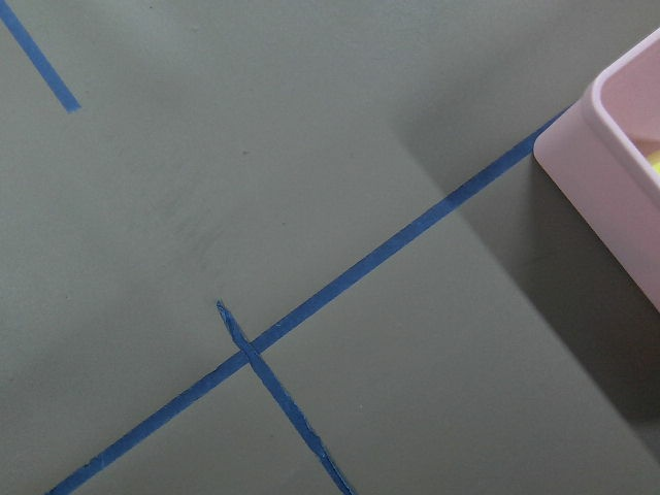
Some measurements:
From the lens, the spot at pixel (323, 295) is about 12.7in away.
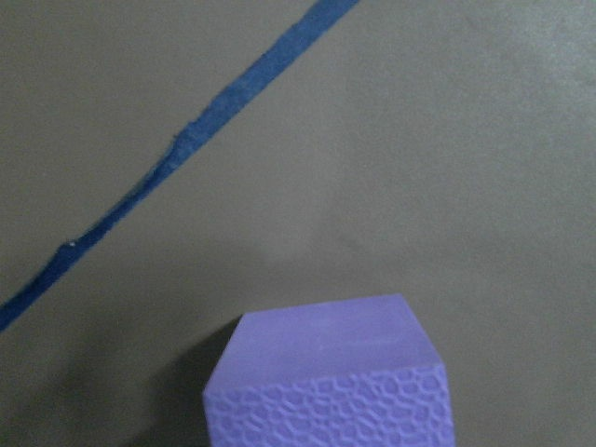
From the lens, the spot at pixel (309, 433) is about 4.2in away.
